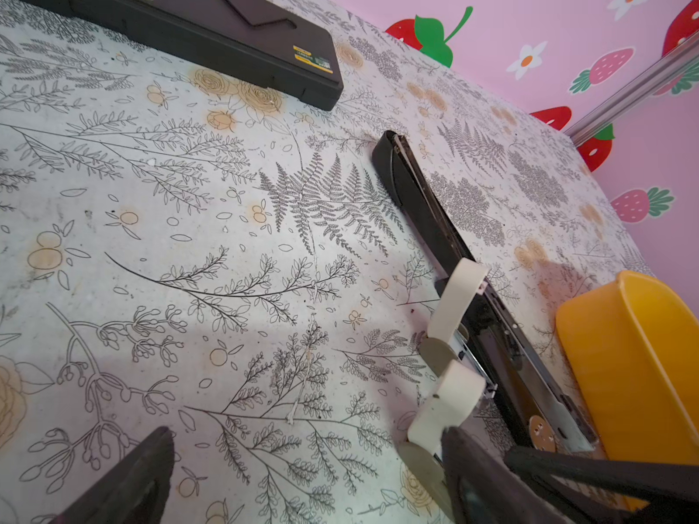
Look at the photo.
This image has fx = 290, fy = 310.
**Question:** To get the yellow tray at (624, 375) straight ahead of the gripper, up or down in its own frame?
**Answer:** down

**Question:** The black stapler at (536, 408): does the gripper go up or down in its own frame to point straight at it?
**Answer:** down

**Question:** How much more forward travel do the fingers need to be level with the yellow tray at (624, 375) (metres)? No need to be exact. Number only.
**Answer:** 0.12

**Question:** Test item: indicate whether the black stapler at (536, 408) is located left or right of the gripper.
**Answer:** right

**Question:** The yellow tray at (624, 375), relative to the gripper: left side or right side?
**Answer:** right

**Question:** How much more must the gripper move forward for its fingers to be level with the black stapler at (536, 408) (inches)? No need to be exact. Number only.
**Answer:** 4

